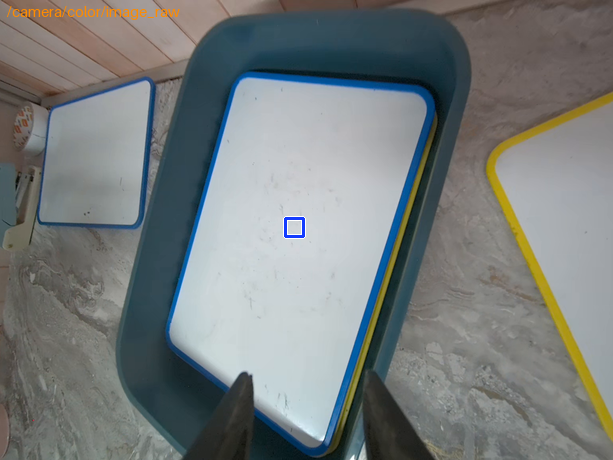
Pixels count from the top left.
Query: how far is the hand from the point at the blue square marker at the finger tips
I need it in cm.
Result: 16.5
